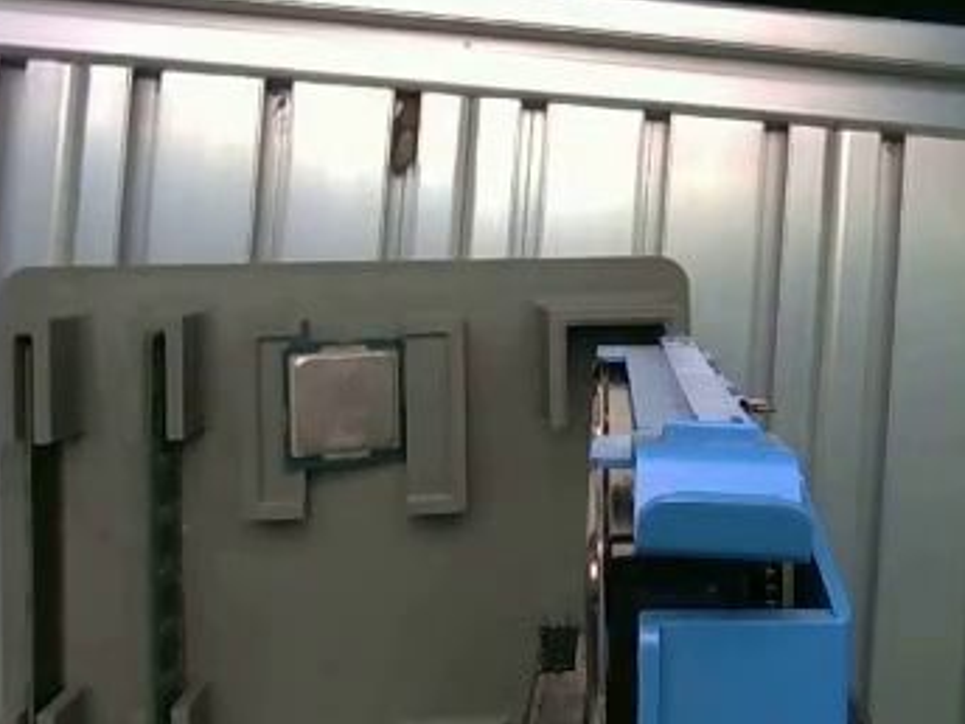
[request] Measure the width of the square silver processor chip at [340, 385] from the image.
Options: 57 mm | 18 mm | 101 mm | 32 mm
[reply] 32 mm
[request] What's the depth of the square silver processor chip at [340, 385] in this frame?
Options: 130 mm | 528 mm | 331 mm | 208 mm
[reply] 331 mm
